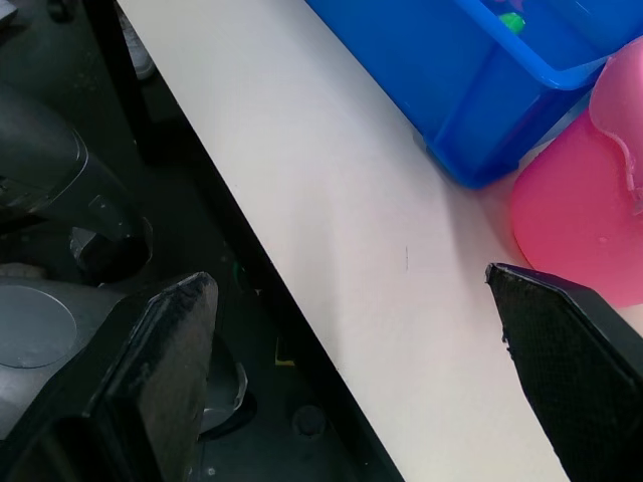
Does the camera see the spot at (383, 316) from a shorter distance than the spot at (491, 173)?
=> yes
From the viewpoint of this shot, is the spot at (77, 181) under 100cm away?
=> yes
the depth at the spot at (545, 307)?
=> approximately 7.5cm
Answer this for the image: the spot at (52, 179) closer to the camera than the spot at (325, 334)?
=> no
